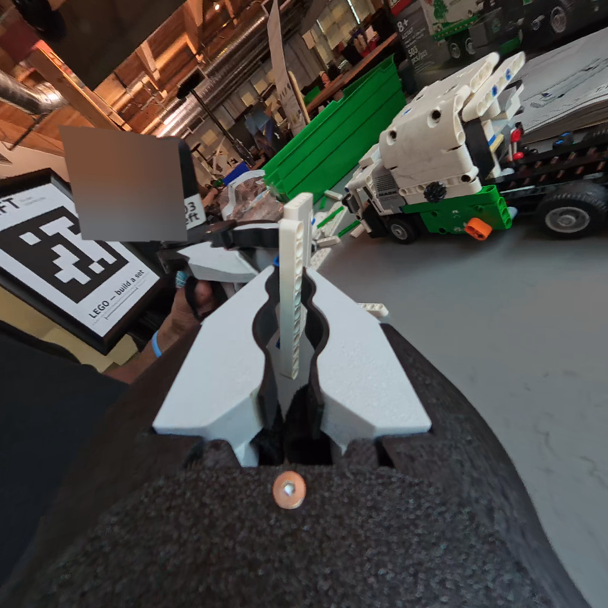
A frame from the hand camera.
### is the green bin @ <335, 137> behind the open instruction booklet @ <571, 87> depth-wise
Yep.

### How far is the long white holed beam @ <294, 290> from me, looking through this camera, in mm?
130 millimetres.

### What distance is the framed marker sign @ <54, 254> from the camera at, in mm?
465 millimetres.

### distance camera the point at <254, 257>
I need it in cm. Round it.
24 centimetres.

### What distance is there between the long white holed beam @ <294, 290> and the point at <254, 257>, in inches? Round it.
5 inches.

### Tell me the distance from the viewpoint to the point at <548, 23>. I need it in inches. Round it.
13 inches.

